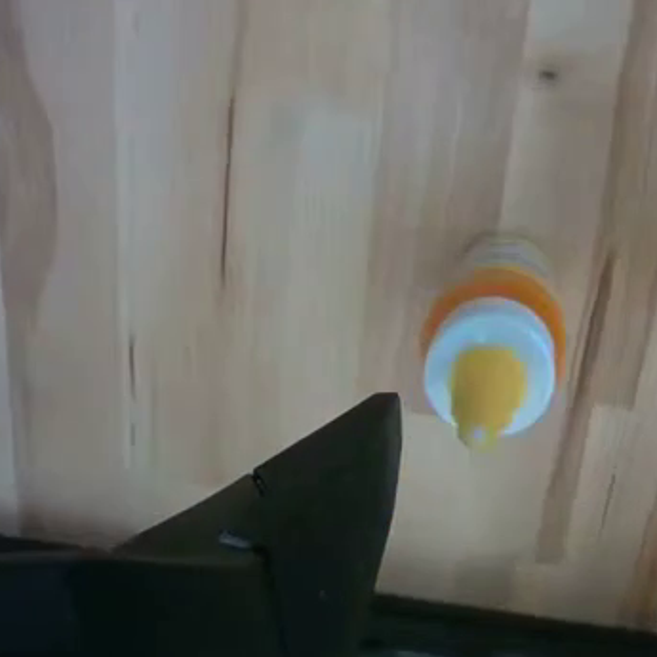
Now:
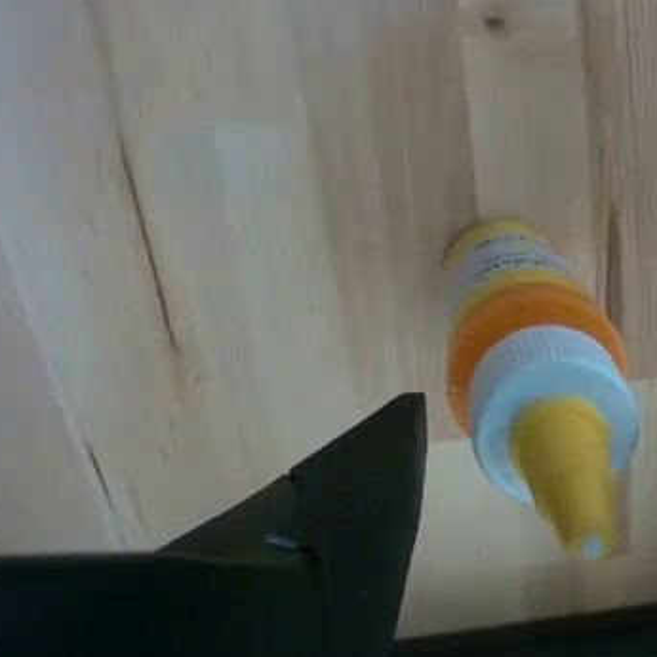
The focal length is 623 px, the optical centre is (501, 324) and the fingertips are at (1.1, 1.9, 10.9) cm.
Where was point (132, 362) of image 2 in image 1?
[188, 277]
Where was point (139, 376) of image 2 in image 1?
[190, 290]
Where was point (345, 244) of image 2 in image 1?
[384, 228]
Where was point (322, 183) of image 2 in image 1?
[379, 172]
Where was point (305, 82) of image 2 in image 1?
[387, 88]
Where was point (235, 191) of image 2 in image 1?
[308, 161]
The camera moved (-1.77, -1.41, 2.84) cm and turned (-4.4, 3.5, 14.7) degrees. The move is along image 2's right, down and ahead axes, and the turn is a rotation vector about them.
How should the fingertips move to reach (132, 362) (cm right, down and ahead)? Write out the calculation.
Match in image 1: (188, 277)
Lens distortion: small
With the camera's turn undone = (188, 277) rotated by (4.4, -3.5, -14.7) degrees = (130, 316)
Shift in y = 316 - 362 = -46 px
Pixels from centre = 316 - 324 = -8 px
Depth = (focal length × move down - pixels from centre × move ahead) / shift = (623 × (-1.41) - (-8) × 2.84) / (-46) = (-878.43 - (-22.72)) / (-46) = -855.71 / (-46) = 18.6 cm
Right of the camera = (x - centre x) × depth / focal length = (132 - 501) × 18.6 / 623 = -11.0 cm
Down from the camera = (y - centre y) × depth / focal length = (362 - 324) × 18.6 / 623 = 1.1 cm
Offset = (right, down, depth) - fingertips = (-11.0, 1.1, 18.6) - (1.1, 1.9, 10.9) = (-12.1, -0.8, 7.7) cm
Would closing now pinch that exact spot? no
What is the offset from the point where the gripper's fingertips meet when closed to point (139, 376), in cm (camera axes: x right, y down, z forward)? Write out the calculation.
Match in image 1: (190, 290)
Lens distortion: small
With the camera's turn undone = (190, 290) rotated by (4.4, -3.5, -14.7) degrees = (136, 328)
Shift in y = 328 - 376 = -48 px
Pixels from centre = 328 - 324 = 4 px
Depth = (focal length × move down - pixels from centre × move ahead) / shift = (623 × (-1.41) - 4 × 2.84) / (-48) = (-878.43 - 11.36) / (-48) = -889.79 / (-48) = 18.5 cm
Right of the camera ≈ -10.9 cm
Down from the camera ≈ 1.5 cm
Offset = (right, down, depth) - fingertips = (-10.9, 1.5, 18.5) - (1.1, 1.9, 10.9) = (-12.0, -0.4, 7.6) cm
Would closing now pinch that exact spot? no
